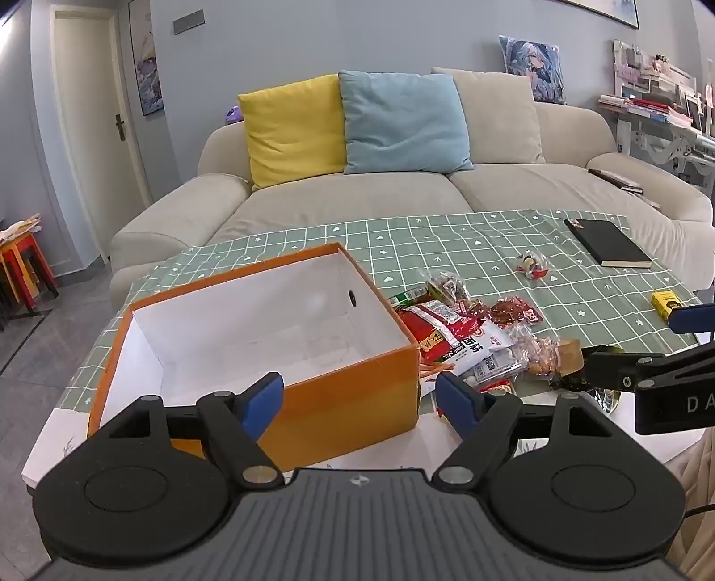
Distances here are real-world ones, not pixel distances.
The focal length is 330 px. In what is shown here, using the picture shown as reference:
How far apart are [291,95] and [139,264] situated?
0.78 metres

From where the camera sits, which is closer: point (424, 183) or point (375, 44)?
point (424, 183)

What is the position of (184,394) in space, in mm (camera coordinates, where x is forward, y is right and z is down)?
(372, -223, 122)

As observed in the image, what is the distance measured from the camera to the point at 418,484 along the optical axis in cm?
5.7

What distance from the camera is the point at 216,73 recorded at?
3.893 feet

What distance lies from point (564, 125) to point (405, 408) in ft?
4.87

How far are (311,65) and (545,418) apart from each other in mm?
1553

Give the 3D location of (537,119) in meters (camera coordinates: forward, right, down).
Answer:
(1.068, 0.722, -0.729)

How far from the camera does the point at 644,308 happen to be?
1.298 ft

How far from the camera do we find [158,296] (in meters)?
0.37

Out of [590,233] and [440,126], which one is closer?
[590,233]

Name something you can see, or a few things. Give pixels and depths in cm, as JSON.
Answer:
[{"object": "orange cardboard box", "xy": [349, 402], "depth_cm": 25.6}]

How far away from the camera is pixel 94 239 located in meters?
1.79

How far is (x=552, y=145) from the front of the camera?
1.14m

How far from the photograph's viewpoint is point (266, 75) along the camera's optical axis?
121.0 cm

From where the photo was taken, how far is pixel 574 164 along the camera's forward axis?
116.4 centimetres

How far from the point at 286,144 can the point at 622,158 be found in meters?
1.42

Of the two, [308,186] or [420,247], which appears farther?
[308,186]
